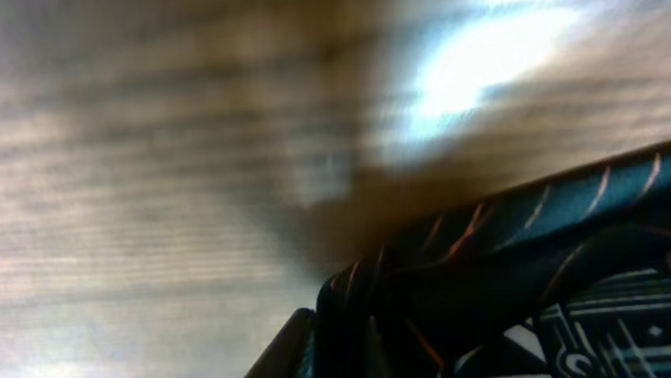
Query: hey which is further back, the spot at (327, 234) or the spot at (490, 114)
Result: The spot at (327, 234)
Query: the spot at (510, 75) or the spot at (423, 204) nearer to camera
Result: The spot at (510, 75)
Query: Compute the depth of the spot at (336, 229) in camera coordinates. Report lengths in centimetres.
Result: About 9.7 cm
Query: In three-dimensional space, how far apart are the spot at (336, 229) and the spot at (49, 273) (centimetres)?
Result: About 9.4 cm
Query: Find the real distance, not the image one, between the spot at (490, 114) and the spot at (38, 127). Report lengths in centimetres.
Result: About 8.7 cm
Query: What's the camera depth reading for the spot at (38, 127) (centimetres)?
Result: About 7.7 cm
